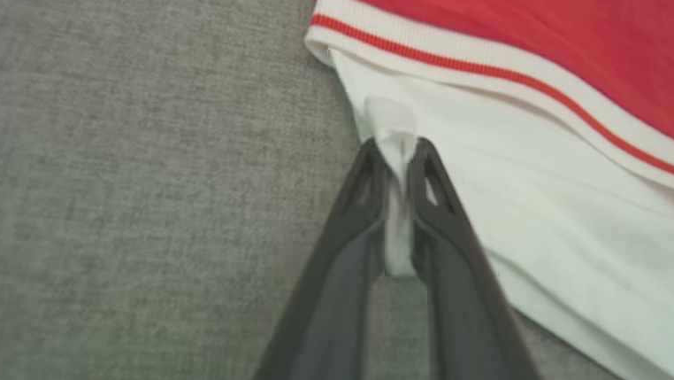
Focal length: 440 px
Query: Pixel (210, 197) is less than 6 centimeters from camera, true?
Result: No
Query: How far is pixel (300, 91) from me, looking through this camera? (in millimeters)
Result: 109 millimeters
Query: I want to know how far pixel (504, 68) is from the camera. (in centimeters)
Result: 11.6 centimeters
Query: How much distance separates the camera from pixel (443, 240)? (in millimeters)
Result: 74 millimeters
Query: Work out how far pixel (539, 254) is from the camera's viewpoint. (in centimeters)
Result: 10.5 centimeters
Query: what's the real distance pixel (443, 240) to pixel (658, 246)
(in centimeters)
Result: 7.7 centimeters
